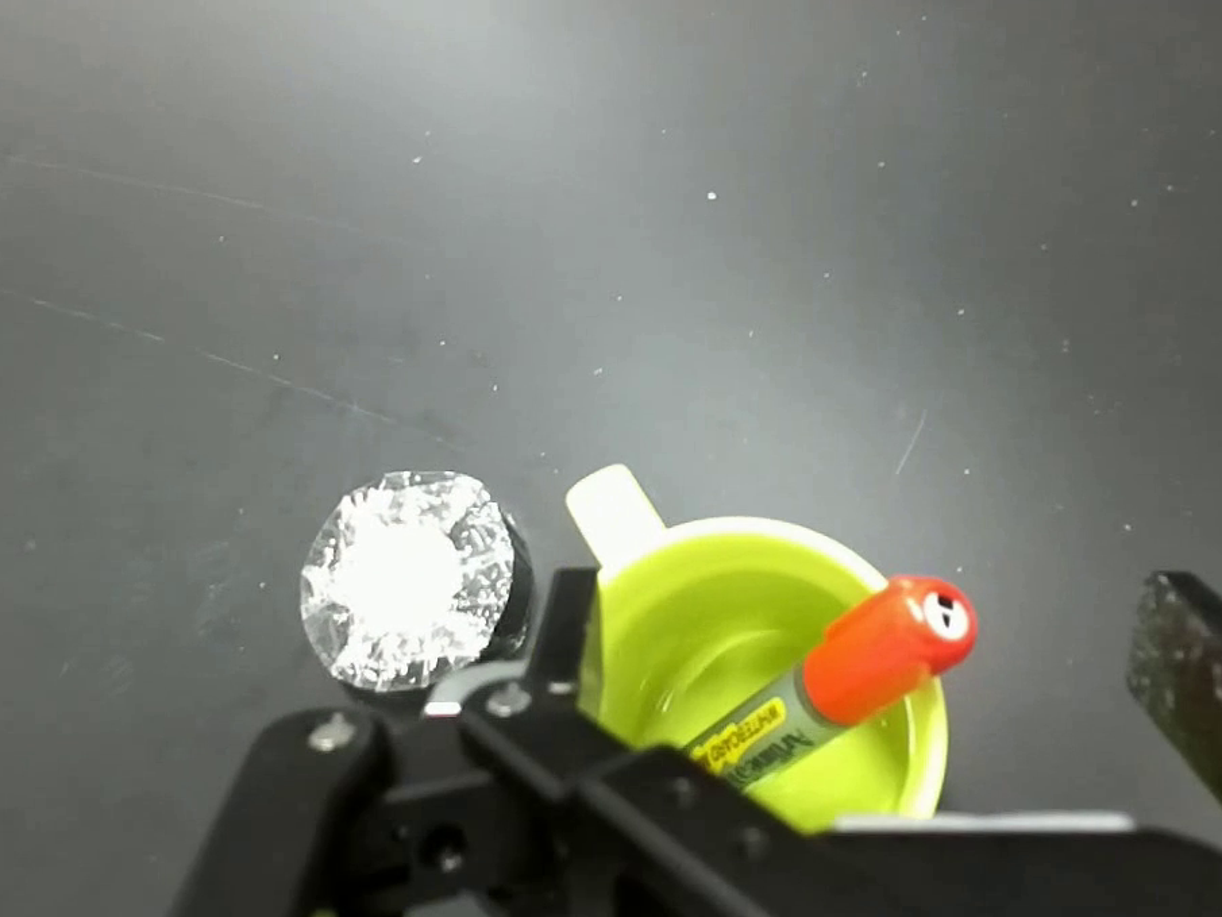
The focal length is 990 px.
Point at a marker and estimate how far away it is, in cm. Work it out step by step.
Pixel: (836, 675)
Edges: (810, 651), (859, 724)
Size in pixels = √((859 - 810)² + (724 - 651)²) = 88 px
Real size ≈ 1.7 cm
Depth = focal length × real size / size in pixels = 990 × 1.7 / 88 = 19.1 cm
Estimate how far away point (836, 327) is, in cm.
33.6
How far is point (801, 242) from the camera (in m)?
0.350
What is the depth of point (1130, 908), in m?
0.086
